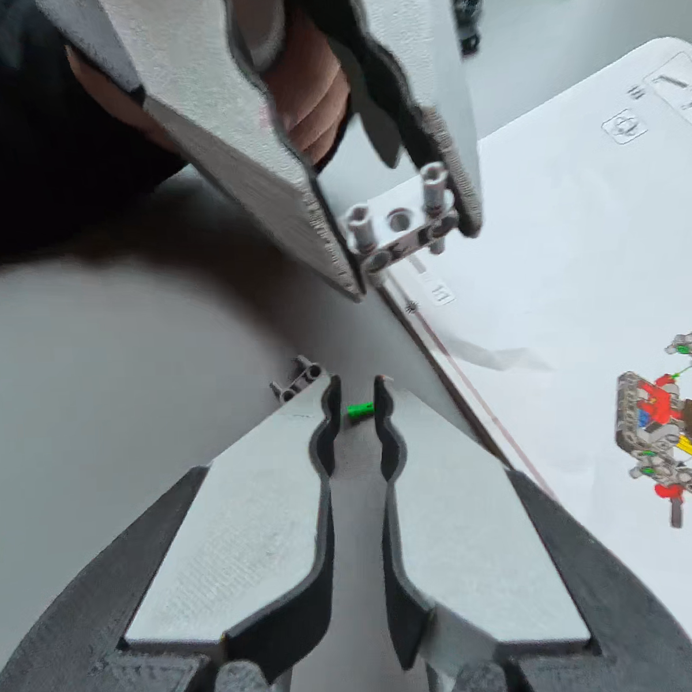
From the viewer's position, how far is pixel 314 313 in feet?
0.750

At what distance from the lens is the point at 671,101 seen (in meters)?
0.245

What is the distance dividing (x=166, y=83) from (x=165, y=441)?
0.147 meters

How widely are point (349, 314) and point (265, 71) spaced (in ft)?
0.316

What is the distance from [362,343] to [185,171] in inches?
5.94

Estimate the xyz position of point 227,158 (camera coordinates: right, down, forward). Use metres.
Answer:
(-0.025, -0.039, 0.110)

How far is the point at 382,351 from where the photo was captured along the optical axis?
214 millimetres

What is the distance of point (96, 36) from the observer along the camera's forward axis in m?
0.120

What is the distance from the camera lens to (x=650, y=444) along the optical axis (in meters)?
0.168

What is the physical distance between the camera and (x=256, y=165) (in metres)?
0.107

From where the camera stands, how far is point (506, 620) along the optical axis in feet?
0.197

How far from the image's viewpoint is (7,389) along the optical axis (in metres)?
0.240

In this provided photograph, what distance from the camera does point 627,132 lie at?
0.241 metres

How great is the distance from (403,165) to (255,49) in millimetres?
113

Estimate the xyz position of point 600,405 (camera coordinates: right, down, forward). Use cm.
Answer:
(10.1, 2.5, 17.9)

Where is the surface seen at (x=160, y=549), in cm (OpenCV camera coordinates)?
(-3.1, 3.4, 7.3)

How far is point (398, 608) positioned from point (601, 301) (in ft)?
0.583
